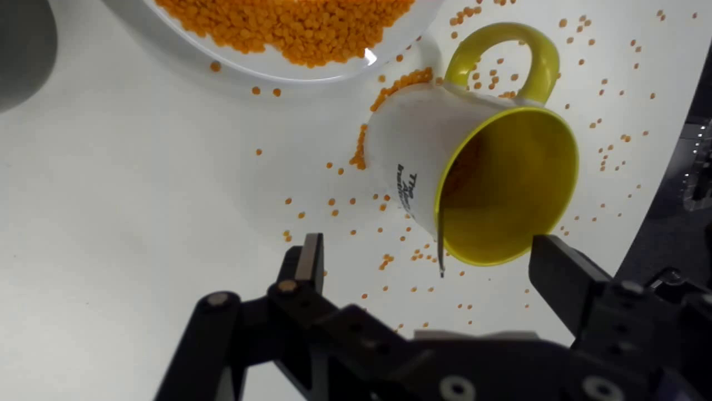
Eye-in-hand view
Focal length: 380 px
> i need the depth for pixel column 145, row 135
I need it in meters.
The depth is 0.204 meters.
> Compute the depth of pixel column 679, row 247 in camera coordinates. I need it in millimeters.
Depth: 1747 millimeters.
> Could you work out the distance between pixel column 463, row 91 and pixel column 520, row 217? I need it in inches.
My estimate is 3.1 inches.
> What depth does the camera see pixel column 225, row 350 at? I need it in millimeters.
Looks like 86 millimeters.
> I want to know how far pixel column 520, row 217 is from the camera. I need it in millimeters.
Maybe 214 millimeters.
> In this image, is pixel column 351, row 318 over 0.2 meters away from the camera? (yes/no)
No.
